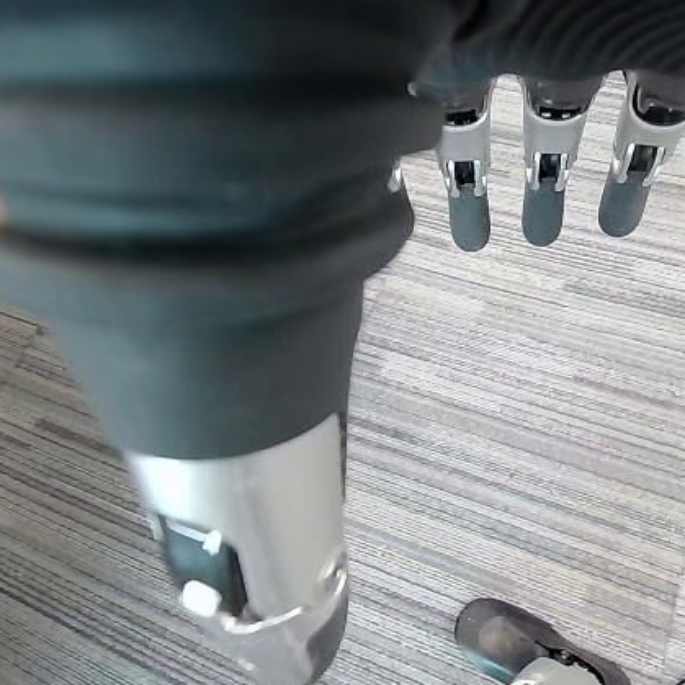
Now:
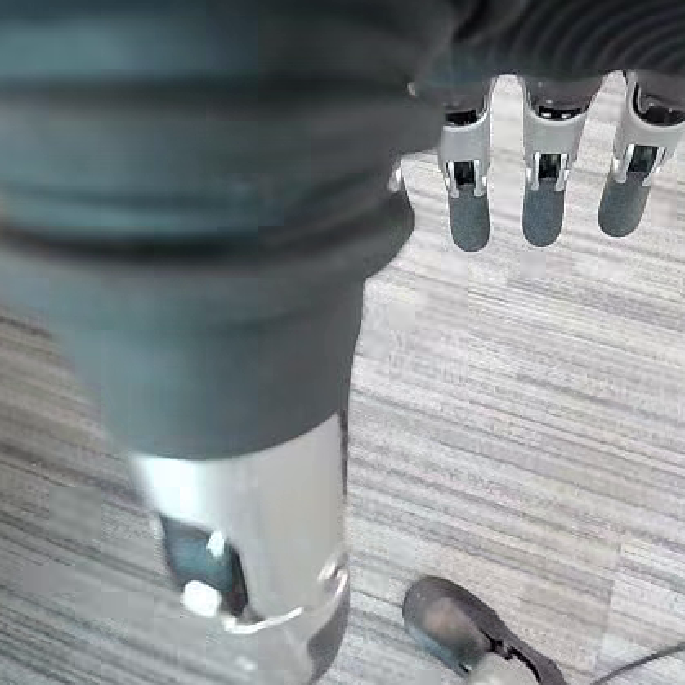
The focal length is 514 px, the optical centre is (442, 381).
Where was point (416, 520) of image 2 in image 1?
[477, 518]
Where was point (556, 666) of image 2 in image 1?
[621, 669]
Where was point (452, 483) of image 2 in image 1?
[512, 482]
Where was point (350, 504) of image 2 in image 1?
[412, 502]
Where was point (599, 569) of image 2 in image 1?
[663, 572]
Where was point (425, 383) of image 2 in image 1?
[483, 386]
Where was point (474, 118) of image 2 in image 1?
on the gripper
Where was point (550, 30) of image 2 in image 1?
on the gripper
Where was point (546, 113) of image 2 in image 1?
on the gripper
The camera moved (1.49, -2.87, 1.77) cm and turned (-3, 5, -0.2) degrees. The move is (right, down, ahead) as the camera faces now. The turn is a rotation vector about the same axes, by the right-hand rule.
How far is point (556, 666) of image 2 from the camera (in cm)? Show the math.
In image 1: (621, 669)
Lens distortion: small
With the camera's turn undone = (621, 669) rotated by (3, -5, 0.2) degrees = (567, 628)
Parallax in y = 628 - 666 = -38 px
Pixels from centre = 628 - 381 = 247 px
Depth = (focal length * move down - pixels from centre * move ahead) / parallax = (514 * (-2.87) - 247 * 1.77) / (-38) = (-1475.18 - 437.19) / (-38) = -1912.37 / (-38) = 50.3 cm
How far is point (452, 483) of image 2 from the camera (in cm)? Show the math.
In image 1: (512, 482)
Lens distortion: small
With the camera's turn undone = (512, 482) rotated by (3, -5, 0.2) degrees = (466, 454)
Parallax in y = 454 - 483 = -29 px
Pixels from centre = 454 - 381 = 73 px
Depth = (focal length * move down - pixels from centre * move ahead) / parallax = (514 * (-2.87) - 73 * 1.77) / (-29) = (-1475.18 - 129.21) / (-29) = -1604.39 / (-29) = 55.3 cm
